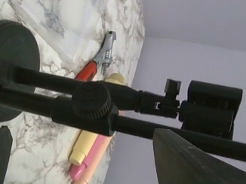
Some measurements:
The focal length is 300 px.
Robot self-check: advance 8 inches in gripper direction; still short of the black bar near (155, 111)?
1) Yes
2) No
Answer: 2
By how much, and which way, is the black bar near (155, 111) off to the side of the gripper?
1) 2.3 inches right
2) 2.3 inches left
Answer: 1
